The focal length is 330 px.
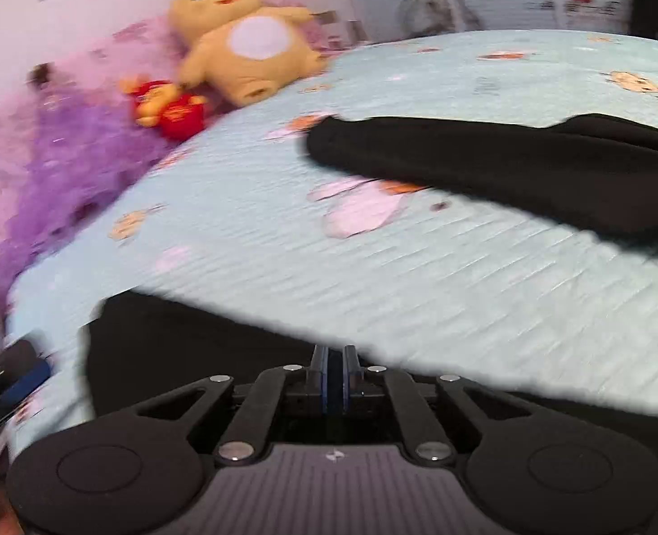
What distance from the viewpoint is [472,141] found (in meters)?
0.27

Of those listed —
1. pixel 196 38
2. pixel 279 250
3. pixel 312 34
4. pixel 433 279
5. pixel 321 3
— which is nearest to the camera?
pixel 433 279

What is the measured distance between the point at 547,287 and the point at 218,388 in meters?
0.16

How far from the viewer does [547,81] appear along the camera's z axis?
1.256 feet

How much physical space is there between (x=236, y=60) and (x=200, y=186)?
0.71 meters

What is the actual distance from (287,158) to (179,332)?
300 millimetres

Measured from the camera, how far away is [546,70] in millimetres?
427

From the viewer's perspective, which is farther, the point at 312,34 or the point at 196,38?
the point at 312,34

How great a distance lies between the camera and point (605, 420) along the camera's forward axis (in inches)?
3.61

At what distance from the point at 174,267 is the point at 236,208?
0.10m

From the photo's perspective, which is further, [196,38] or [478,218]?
[196,38]

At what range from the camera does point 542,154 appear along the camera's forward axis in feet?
0.72

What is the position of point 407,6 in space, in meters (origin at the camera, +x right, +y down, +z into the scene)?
(0.513, -1.763, 1.728)

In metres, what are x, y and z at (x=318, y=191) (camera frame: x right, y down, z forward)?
(-0.010, -0.075, 0.326)

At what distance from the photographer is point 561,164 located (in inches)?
8.00

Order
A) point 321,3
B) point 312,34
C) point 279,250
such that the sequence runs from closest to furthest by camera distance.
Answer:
point 279,250 → point 312,34 → point 321,3

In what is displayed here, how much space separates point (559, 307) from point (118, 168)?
0.85 metres

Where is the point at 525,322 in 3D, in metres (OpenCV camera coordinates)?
(0.097, 0.027, 0.146)

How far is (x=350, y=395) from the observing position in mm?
88

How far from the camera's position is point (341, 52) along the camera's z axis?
57.53 inches

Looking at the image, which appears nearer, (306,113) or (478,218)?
(478,218)

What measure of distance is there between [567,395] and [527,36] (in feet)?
3.75

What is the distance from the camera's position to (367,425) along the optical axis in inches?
3.40
